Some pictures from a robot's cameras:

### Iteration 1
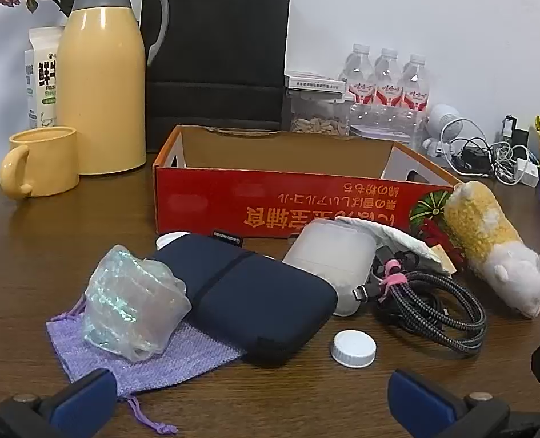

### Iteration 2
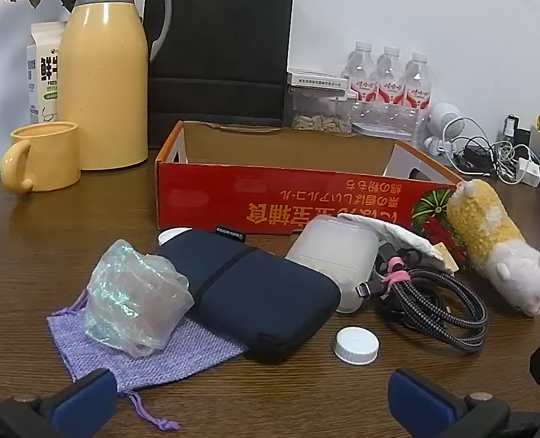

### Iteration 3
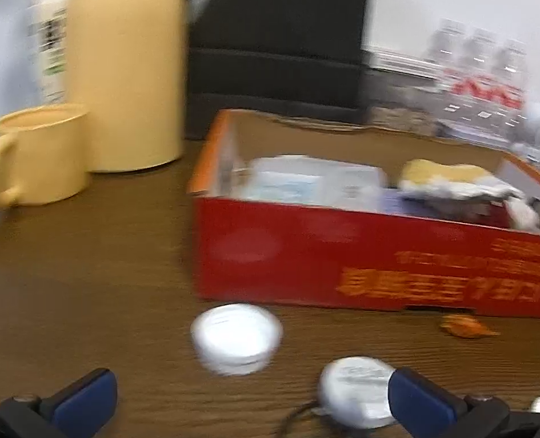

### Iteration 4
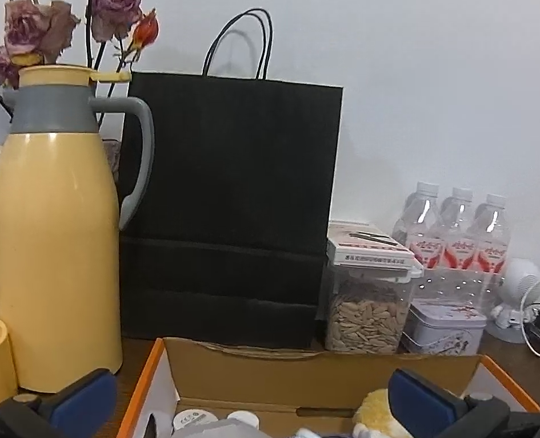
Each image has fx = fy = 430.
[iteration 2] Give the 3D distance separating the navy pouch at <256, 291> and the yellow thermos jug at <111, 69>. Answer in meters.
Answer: A string stretched from the navy pouch at <256, 291> to the yellow thermos jug at <111, 69> would measure 0.437 metres.
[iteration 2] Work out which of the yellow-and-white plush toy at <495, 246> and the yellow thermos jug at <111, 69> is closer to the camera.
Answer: Weighing the yellow-and-white plush toy at <495, 246> against the yellow thermos jug at <111, 69> for camera distance, the nearer is the yellow-and-white plush toy.
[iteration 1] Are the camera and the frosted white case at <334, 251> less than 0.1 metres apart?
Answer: no
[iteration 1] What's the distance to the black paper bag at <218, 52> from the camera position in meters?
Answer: The depth of the black paper bag at <218, 52> is 0.697 metres.
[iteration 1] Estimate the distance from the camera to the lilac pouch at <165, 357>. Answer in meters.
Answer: The range from the camera to the lilac pouch at <165, 357> is 0.247 metres.
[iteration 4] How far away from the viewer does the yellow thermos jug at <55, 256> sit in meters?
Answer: The distance from the camera to the yellow thermos jug at <55, 256> is 0.345 metres.
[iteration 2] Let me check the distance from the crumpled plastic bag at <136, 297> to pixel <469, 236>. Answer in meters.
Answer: The estimated distance from pixel <469, 236> to the crumpled plastic bag at <136, 297> is 0.296 metres.
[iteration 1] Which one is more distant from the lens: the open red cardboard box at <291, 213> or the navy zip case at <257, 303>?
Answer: For the open red cardboard box at <291, 213> versus the navy zip case at <257, 303>, the deeper object is the open red cardboard box.
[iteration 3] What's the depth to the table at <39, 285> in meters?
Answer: Relative to the camera, the table at <39, 285> sits at a depth of 0.256 metres.
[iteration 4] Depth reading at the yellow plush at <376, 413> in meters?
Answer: Looking through the camera, the yellow plush at <376, 413> is about 0.321 metres away.
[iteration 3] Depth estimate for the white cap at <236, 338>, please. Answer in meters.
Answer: The white cap at <236, 338> lies at roughly 0.210 metres from the camera.
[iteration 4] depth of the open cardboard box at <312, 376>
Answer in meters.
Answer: The distance from the camera to the open cardboard box at <312, 376> comes out to 0.383 metres.
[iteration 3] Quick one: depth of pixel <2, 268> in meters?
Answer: The z-distance from the camera to pixel <2, 268> is 0.268 metres.
